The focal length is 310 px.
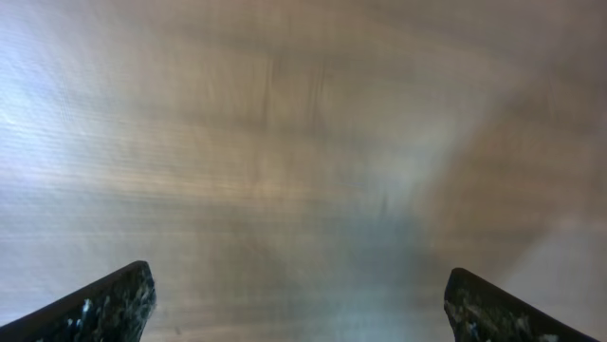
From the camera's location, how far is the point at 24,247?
16.6 centimetres

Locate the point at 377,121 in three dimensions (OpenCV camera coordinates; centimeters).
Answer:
(5.7, -3.9, 23.8)

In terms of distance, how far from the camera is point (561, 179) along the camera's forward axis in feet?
1.037

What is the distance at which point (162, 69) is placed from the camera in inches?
7.32

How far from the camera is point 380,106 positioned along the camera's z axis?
0.238 meters

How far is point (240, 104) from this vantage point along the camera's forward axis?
202 mm

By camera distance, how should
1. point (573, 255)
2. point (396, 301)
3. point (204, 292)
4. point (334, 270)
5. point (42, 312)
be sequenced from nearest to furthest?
point (42, 312)
point (204, 292)
point (334, 270)
point (396, 301)
point (573, 255)

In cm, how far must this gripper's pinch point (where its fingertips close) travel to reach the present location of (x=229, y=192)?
11.9

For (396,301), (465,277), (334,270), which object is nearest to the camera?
(465,277)

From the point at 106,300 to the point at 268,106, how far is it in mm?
157

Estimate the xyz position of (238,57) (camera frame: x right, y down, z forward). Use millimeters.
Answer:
(-43, -75, 201)

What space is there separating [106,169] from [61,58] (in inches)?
2.56

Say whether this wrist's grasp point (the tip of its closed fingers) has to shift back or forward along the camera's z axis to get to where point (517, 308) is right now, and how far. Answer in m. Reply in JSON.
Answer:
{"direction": "back", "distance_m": 0.028}

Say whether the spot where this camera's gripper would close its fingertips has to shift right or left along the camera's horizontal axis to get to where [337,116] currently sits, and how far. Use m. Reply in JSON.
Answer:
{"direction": "right", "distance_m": 0.025}

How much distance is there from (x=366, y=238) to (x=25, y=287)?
0.215 metres

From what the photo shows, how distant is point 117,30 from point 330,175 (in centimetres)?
16.1

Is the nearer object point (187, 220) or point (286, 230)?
point (187, 220)

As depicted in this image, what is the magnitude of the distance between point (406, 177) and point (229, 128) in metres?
0.144

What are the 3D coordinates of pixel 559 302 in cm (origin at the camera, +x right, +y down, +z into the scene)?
(27.2, 13.9, 32.4)

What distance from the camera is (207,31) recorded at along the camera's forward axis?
19.4 cm

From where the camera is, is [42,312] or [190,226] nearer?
[42,312]

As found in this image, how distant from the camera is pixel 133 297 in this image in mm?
84

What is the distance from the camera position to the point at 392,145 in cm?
24.4

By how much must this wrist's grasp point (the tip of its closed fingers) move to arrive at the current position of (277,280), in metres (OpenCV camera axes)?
(-0.018, 0.043, 0.121)

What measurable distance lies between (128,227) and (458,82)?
0.275 metres

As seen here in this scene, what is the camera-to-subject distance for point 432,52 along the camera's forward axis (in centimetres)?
25.3
